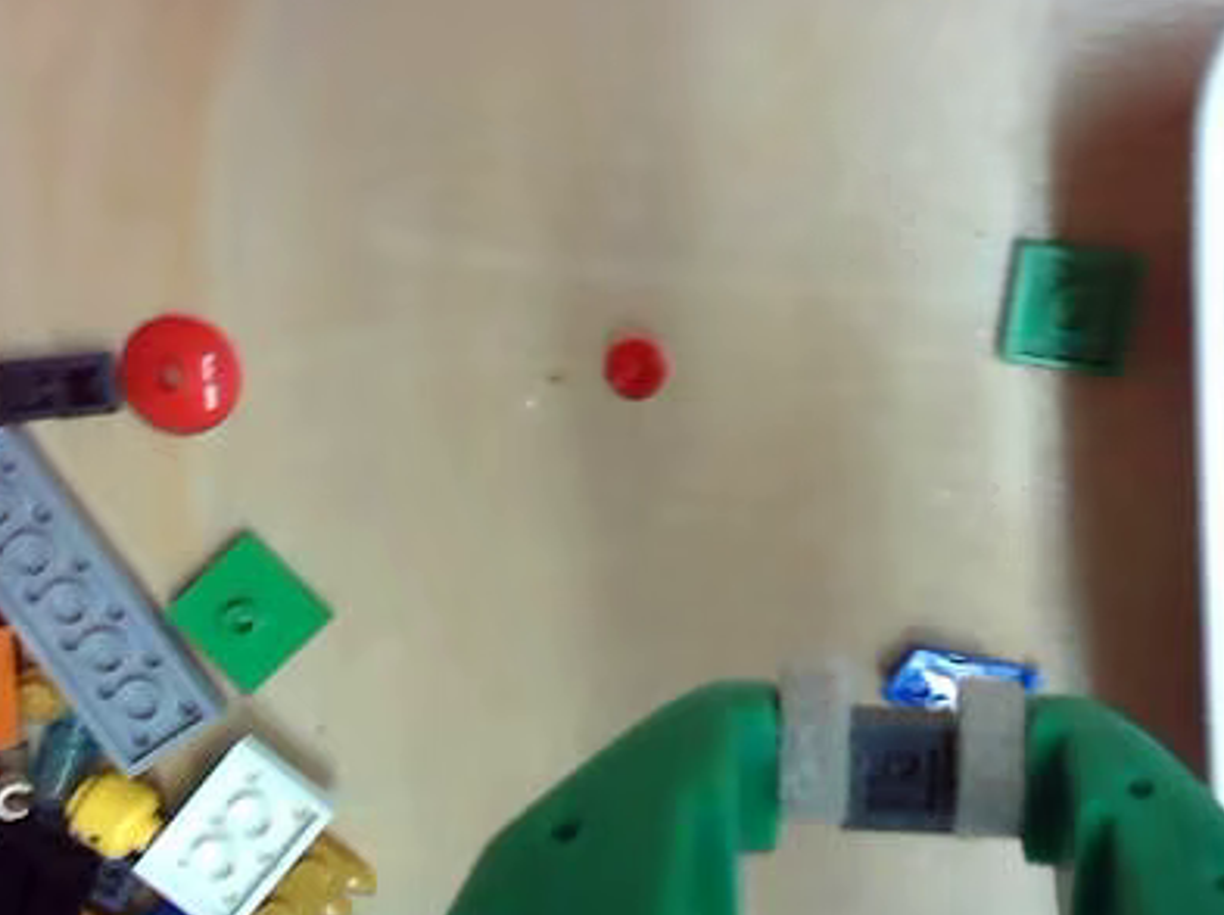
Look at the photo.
An instruction says 'move ___ from the small dark grey Lego located at (892, 776) to reach the red stud' in the camera's view. Which word would make it wrong, right or left?
Answer: Right.
In the OpenGL convention, where the camera looks down the negative z axis, which object has a z value nearer to zero, the small dark grey Lego located at (892, 776) or the red stud?
Answer: The small dark grey Lego.
Cropping in from just one edge, from which edge, bottom or top, would the red stud survive longer than the small dark grey Lego located at (892, 776)?
Answer: Bottom.
From the camera's viewpoint, should the red stud be moved right or left to close the sideways gap to the small dark grey Lego located at (892, 776)?
Answer: Right.
Assuming identical actual sizes, which would cover fewer pixels: the small dark grey Lego located at (892, 776) or the red stud?
Answer: The red stud.
